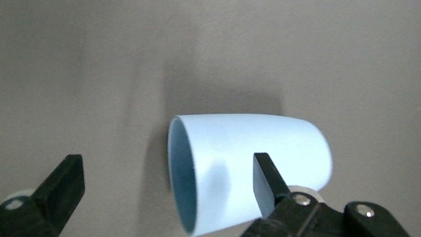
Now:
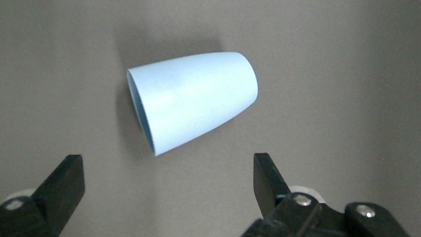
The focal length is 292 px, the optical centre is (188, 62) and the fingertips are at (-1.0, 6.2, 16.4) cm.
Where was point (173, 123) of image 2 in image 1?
[227, 195]
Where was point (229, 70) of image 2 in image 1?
[301, 142]
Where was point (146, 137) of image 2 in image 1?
[175, 201]
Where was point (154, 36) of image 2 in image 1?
[207, 81]
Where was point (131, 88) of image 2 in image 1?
[171, 136]
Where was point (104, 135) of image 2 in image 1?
[124, 184]
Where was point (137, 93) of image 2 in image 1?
[186, 147]
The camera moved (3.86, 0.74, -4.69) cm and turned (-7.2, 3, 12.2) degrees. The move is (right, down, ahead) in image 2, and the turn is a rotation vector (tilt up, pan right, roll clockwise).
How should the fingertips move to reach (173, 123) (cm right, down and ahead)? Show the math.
Same point in image 1: (227, 195)
Lens distortion: small
Without the rotation = (227, 195) rotated by (7.2, -3, -12.2) degrees = (232, 143)
Parallax in x = 232 − 173 = 59 px
Pixels from centre = 232 − 188 = 44 px
Depth = (focal length × move right − pixels from centre × move ahead) / parallax = (292 × 3.86 − 44 × (-4.69)) / 59 = (1127.12 − (-206.36)) / 59 = 1333.48 / 59 = 22.6 cm
Right of the camera = (x − centre x) × depth / focal length = (173 − 188) × 22.6 / 292 = -1.2 cm
Down from the camera = (y − centre y) × depth / focal length = (123 − 62) × 22.6 / 292 = 4.7 cm
From the fingertips = (right, down, depth) − fingertips = (-1.2, 4.7, 22.6) − (-1.0, 6.2, 16.4) = (-0.2, -1.5, 6.2) cm
Would the fingertips close on that exact spot? no
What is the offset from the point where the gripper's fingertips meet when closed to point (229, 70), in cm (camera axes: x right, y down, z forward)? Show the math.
Same point in image 1: (301, 142)
Lens distortion: small
Without the rotation = (301, 142) rotated by (7.2, -3, -12.2) degrees = (292, 80)
Parallax in x = 292 − 229 = 63 px
Pixels from centre = 292 − 188 = 104 px
Depth = (focal length × move right − pixels from centre × move ahead) / parallax = (292 × 3.86 − 104 × (-4.69)) / 63 = (1127.12 − (-487.76)) / 63 = 1614.88 / 63 = 25.6 cm
Right of the camera = (x − centre x) × depth / focal length = (229 − 188) × 25.6 / 292 = 3.6 cm
Down from the camera = (y − centre y) × depth / focal length = (70 − 62) × 25.6 / 292 = 0.7 cm
From the fingertips = (right, down, depth) − fingertips = (3.6, 0.7, 25.6) − (-1.0, 6.2, 16.4) = (4.6, -5.5, 9.2) cm
Would the fingertips close on that exact spot? no
